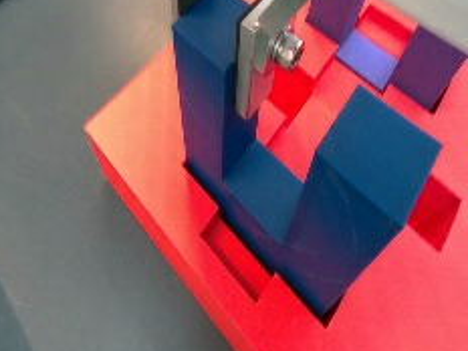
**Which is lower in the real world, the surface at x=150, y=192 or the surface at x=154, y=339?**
The surface at x=154, y=339.

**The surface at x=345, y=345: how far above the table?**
Around 2.1 inches.

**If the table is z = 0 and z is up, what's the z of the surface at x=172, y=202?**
Around 2.1 inches.

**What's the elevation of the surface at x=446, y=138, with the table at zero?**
Around 2.1 inches.

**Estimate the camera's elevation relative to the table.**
Around 8.8 inches.

